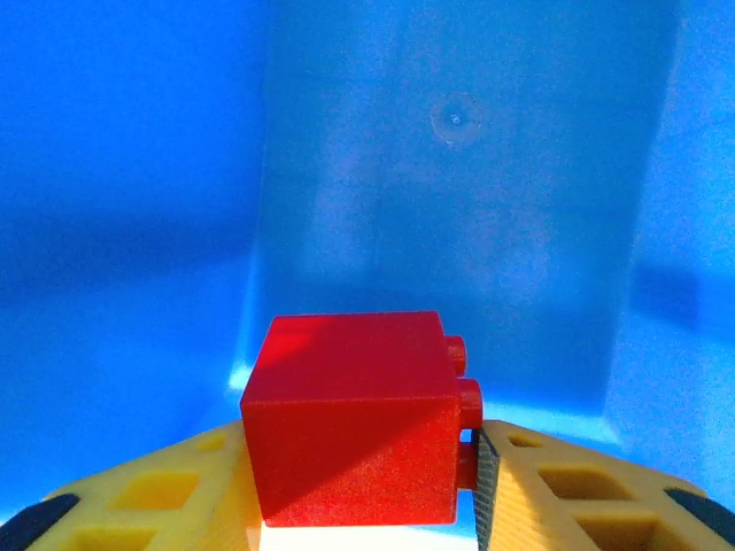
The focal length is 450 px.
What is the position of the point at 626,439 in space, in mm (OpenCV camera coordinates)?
(82, 51, 139)

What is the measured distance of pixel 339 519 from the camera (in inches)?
3.34

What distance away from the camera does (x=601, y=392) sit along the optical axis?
15.1 cm

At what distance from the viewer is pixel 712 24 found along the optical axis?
0.13 meters

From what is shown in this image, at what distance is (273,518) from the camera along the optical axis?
3.30 inches

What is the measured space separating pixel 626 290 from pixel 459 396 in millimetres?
101

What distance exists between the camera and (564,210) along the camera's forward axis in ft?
0.48

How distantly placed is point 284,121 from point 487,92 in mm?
68

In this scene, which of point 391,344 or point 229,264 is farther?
point 229,264

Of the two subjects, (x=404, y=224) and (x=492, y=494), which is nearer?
(x=492, y=494)

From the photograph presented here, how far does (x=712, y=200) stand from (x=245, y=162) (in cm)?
13.4

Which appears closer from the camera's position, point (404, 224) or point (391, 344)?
point (391, 344)

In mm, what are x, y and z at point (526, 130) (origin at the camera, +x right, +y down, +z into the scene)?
(53, -48, 146)

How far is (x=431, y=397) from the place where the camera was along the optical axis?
0.248ft

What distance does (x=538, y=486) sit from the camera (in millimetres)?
65

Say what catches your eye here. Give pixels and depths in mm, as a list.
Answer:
- red studded plastic brick [350,413]: 76 mm

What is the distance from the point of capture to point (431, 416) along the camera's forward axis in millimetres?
76

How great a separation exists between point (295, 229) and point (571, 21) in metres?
0.11
